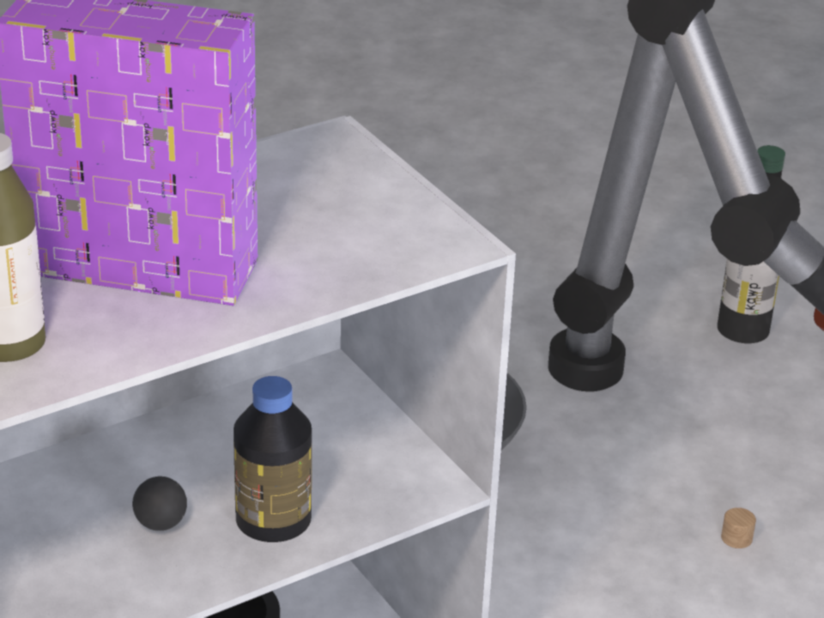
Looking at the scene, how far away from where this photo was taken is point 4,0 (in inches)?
111.55

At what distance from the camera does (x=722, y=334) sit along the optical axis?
2.189 meters

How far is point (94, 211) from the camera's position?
4.423 ft

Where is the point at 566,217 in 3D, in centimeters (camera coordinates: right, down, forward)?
(19.1, -11.3, 238.7)

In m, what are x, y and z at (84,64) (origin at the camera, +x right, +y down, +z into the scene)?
(-0.217, -0.162, 1.283)

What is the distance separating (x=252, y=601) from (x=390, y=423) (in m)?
0.234

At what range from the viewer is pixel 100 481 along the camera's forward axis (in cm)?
156.9

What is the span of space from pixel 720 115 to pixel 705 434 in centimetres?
38.9

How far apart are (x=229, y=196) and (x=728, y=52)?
1.592 meters

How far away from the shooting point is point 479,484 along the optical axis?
157.7 centimetres

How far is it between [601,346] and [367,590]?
42.4 cm

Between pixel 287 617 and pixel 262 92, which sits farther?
pixel 262 92

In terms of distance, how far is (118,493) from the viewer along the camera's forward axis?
155.8 centimetres

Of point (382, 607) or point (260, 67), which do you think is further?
point (260, 67)

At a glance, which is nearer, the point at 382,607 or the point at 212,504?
the point at 212,504

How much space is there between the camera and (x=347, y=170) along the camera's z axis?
1530mm

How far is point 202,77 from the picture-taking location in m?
1.270
